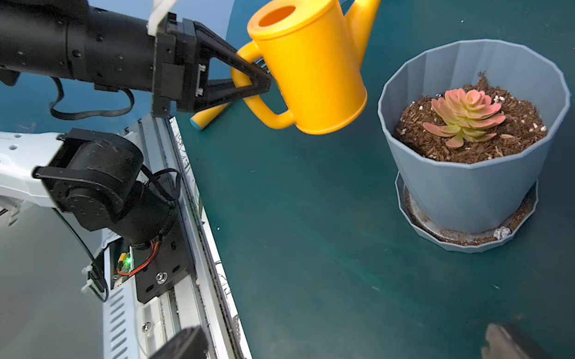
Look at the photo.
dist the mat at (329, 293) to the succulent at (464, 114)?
20.8 centimeters
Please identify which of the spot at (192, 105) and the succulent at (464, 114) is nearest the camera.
the succulent at (464, 114)
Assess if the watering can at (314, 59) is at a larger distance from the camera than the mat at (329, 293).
no
